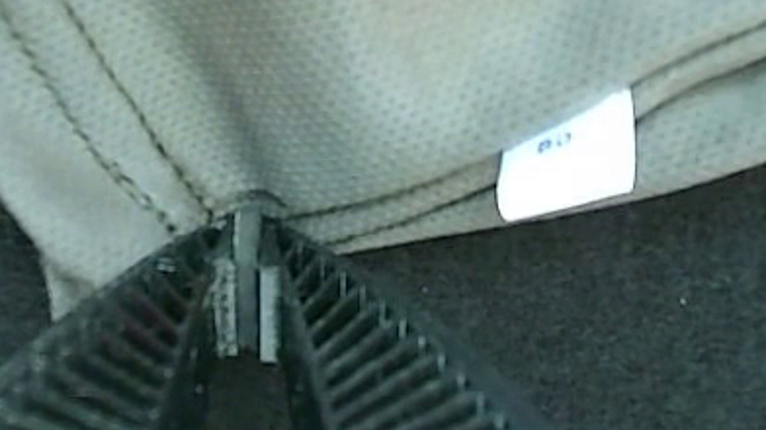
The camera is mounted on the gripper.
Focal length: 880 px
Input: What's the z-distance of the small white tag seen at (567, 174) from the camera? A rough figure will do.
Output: 16 cm
